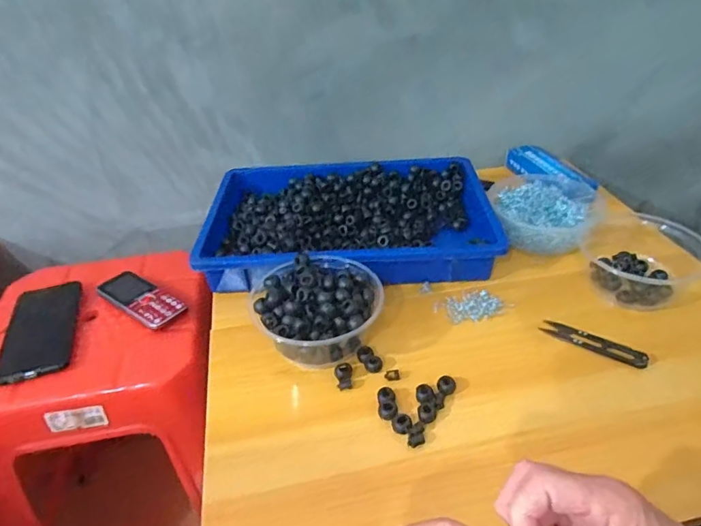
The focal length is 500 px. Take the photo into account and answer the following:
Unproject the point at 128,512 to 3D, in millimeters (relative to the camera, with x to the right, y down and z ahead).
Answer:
(-421, 473, 956)

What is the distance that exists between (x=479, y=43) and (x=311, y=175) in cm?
31.9

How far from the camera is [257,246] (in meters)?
0.620

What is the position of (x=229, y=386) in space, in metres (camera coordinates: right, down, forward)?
(-0.119, 0.122, 0.496)

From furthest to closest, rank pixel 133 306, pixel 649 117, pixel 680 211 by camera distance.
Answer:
pixel 680 211 > pixel 649 117 > pixel 133 306

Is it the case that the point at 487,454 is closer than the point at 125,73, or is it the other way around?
the point at 487,454

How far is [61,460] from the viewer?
35.62 inches

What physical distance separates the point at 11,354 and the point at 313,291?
0.370 metres

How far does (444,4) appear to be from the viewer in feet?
2.305

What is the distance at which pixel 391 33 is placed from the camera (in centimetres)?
70.8

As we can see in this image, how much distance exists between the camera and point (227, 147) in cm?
75.5

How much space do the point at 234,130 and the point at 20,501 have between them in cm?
54.3

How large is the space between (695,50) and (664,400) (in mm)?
652

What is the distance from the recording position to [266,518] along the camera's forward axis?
394 millimetres

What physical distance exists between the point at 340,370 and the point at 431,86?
0.480m

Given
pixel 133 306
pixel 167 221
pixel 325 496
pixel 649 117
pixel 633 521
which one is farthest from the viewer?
pixel 649 117

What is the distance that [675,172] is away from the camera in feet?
3.142

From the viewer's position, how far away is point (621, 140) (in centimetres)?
91.6

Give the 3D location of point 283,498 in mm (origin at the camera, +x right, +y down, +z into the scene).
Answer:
(-54, 190, 407)

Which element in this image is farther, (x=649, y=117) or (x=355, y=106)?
(x=649, y=117)

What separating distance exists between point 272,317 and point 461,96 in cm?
49.4

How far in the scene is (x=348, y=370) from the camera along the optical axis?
49.3cm

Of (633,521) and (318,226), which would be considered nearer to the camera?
(633,521)
